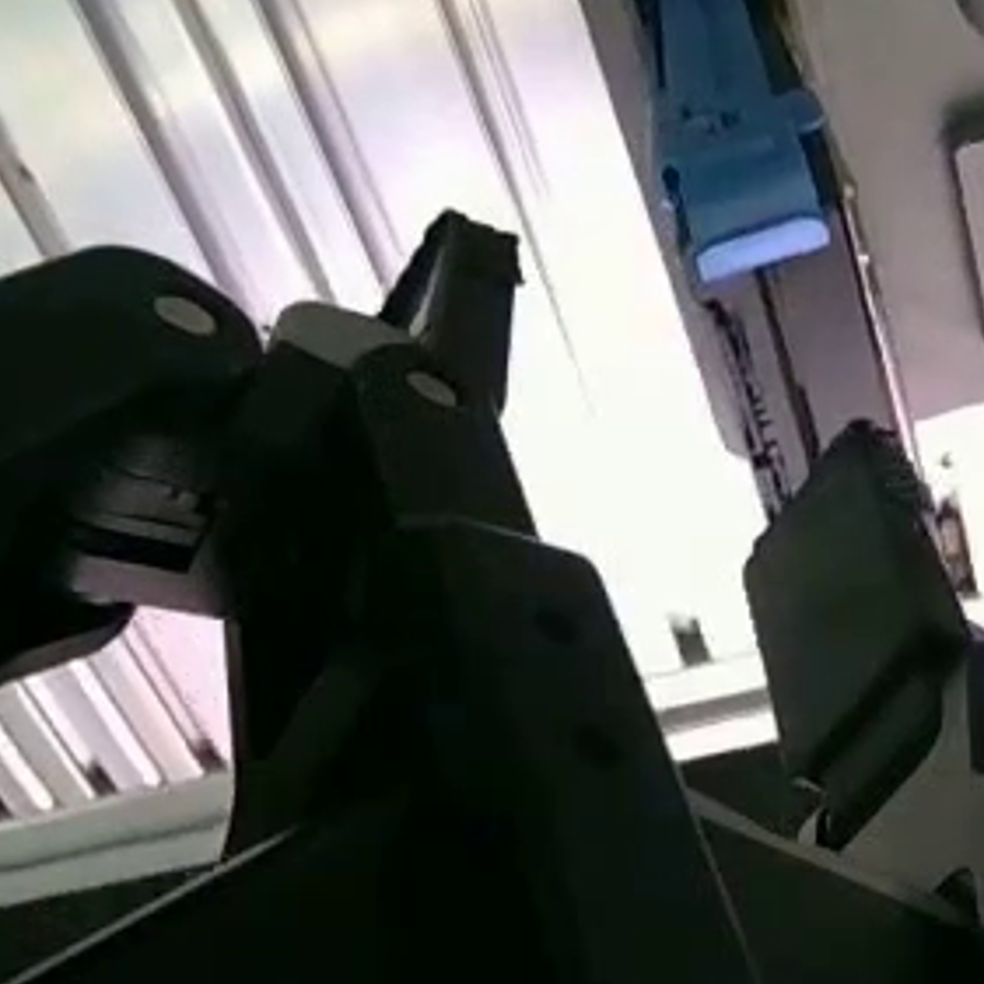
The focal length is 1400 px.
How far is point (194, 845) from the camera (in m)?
0.462
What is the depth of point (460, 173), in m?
0.337
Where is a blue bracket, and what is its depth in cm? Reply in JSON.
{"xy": [744, 197], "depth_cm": 17.1}
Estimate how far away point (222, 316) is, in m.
0.106
